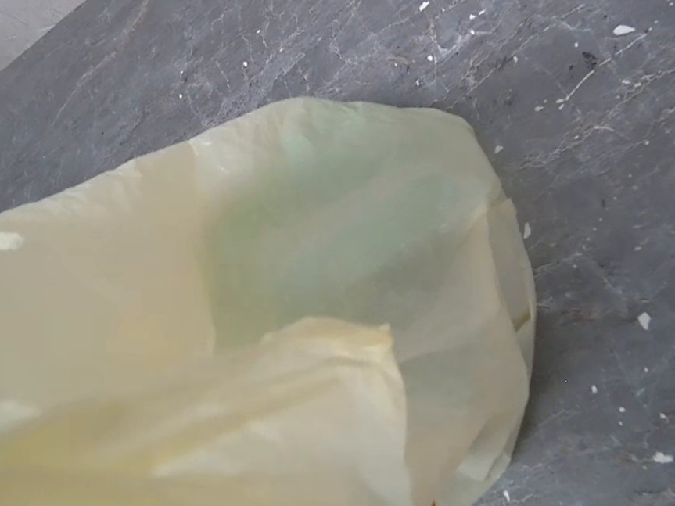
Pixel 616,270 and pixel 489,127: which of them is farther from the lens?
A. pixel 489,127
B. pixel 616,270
A
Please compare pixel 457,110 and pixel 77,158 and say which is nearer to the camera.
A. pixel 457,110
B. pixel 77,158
A
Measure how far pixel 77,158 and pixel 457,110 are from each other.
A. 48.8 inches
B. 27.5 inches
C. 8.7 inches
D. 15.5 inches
D
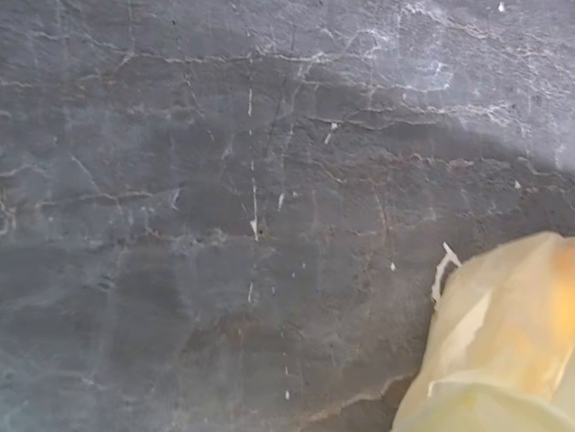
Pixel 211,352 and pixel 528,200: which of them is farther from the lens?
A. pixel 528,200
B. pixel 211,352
A
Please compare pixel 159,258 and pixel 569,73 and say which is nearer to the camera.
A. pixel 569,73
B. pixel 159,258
B
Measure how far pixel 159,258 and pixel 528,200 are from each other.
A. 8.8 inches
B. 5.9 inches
B
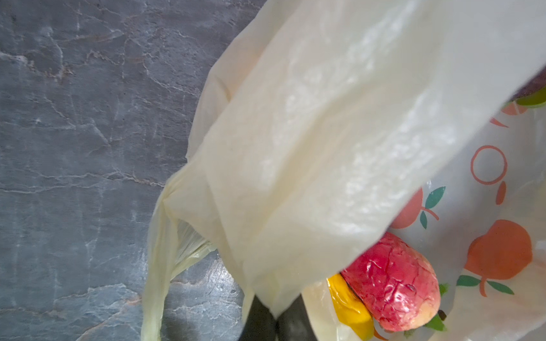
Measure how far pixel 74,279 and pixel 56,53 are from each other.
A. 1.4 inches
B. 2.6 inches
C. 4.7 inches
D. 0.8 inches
C
